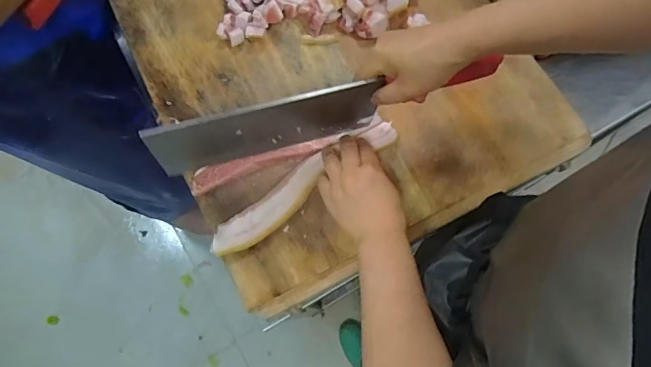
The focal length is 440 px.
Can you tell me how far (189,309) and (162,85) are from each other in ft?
2.86

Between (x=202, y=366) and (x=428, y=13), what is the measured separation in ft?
3.55

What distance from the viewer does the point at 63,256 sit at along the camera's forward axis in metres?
1.32

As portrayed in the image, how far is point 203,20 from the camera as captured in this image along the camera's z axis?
0.59 metres

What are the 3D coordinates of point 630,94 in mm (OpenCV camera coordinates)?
(396, -116, 565)

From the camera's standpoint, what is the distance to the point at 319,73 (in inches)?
21.87

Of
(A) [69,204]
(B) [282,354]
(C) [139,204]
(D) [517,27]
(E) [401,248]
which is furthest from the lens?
(A) [69,204]

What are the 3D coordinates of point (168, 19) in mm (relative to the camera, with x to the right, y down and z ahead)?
(-215, -224, 596)

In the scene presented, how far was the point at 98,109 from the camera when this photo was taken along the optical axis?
0.64 metres

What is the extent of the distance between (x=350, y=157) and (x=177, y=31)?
32.0cm

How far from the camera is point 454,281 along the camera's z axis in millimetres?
412

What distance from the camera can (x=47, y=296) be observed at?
4.263 ft

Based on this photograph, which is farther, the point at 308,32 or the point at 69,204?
the point at 69,204

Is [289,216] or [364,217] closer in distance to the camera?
[364,217]

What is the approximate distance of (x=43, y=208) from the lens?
1.32 m

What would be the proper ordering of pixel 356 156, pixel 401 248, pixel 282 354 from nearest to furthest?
pixel 401 248 → pixel 356 156 → pixel 282 354

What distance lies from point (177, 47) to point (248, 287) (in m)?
0.33

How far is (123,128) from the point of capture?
697 mm

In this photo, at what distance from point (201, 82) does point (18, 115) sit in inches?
9.99

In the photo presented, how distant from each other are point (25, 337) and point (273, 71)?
1229 millimetres

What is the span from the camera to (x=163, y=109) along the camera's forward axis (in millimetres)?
555

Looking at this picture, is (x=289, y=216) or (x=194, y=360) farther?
(x=194, y=360)

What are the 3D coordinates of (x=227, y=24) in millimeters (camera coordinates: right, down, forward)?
(-127, -207, 568)
